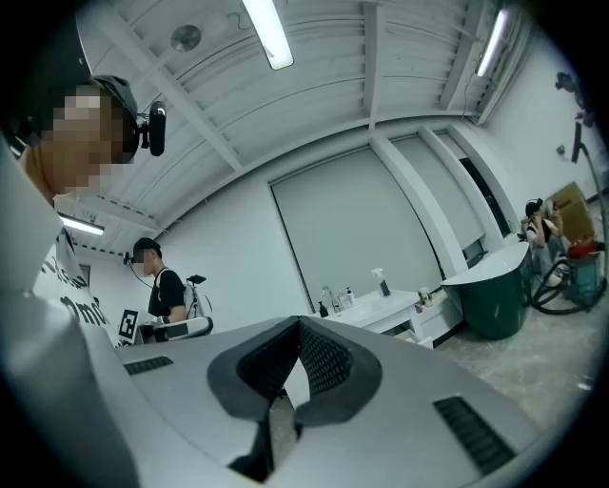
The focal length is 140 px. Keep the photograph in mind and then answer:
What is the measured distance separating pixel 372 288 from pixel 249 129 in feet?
7.549

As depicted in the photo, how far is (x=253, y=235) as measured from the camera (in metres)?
1.618

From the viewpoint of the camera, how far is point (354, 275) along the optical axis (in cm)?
145.5

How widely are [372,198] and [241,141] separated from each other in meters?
1.789

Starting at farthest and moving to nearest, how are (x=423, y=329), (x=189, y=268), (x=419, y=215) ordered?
(x=189, y=268)
(x=419, y=215)
(x=423, y=329)

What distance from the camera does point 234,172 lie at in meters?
1.695

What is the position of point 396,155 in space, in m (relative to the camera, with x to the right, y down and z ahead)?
(1.229, -1.155, 1.464)

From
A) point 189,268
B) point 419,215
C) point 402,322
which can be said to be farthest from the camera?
point 189,268

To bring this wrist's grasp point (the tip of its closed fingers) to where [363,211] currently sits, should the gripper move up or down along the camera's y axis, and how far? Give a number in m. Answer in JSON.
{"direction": "up", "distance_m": 0.461}

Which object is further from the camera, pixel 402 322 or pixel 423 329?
pixel 423 329

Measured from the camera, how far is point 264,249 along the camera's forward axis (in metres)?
1.549

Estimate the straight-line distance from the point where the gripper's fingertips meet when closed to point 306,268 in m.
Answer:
1.486

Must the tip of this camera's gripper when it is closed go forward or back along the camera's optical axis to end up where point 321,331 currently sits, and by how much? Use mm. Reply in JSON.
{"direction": "back", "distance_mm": 21}

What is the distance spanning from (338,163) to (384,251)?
1.320m

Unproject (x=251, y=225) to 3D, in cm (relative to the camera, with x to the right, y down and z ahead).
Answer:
(-58.7, -24.4, 165.9)

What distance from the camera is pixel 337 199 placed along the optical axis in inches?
66.27

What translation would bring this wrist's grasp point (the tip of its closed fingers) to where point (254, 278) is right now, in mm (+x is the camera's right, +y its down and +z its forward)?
(-491, 304, 1384)

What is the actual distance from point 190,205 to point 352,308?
2.553 m

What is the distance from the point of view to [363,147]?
1761mm

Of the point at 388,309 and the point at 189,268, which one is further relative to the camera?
the point at 189,268

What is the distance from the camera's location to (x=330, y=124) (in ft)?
5.182

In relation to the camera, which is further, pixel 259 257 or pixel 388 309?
pixel 259 257

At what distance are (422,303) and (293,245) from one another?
5.141 feet

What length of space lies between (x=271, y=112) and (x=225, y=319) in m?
2.461

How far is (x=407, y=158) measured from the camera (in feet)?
5.232

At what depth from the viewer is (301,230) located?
1.695 m

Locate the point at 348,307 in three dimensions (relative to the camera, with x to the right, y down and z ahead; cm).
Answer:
(42.1, 53.9, 116.3)
